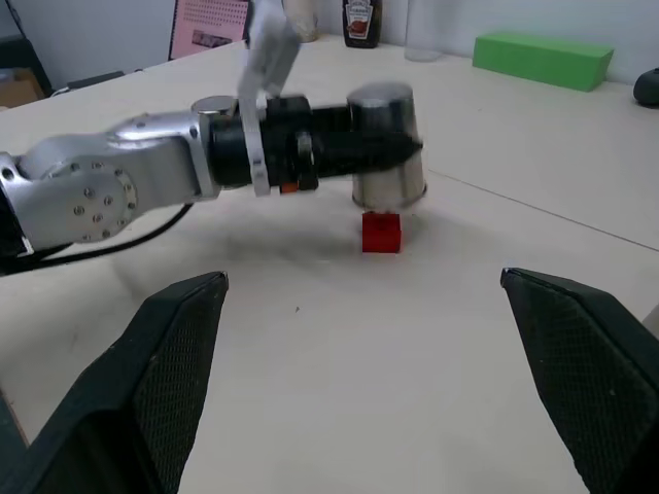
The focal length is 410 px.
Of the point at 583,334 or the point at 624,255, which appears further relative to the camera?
the point at 624,255

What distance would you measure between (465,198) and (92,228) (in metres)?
0.31

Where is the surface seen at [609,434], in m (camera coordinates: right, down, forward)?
(0.046, 0.031, 0.065)

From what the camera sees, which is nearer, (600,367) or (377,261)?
(600,367)

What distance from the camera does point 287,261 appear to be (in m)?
0.32

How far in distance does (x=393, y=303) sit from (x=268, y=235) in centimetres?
12.4

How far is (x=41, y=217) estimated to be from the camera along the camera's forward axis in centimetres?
22.6

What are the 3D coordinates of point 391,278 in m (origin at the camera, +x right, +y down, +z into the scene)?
(0.051, 0.024, 0.305)

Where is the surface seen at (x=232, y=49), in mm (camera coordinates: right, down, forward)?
(-194, -415, 851)

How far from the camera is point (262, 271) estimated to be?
0.31 meters

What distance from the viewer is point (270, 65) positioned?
0.26m

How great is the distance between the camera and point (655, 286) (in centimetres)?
28.8

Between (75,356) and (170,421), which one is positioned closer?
(170,421)

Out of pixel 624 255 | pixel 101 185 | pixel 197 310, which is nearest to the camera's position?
pixel 197 310

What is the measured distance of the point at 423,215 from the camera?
36.2 cm

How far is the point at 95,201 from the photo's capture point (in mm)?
238

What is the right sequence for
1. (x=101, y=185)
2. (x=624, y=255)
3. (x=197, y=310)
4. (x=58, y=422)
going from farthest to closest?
(x=624, y=255) → (x=101, y=185) → (x=197, y=310) → (x=58, y=422)

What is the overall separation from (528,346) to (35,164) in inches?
10.24

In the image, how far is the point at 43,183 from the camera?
0.731 feet

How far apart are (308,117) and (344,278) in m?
0.12

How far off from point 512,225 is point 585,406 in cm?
30.3

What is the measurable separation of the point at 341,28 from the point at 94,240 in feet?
2.66

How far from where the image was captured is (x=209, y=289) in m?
0.09
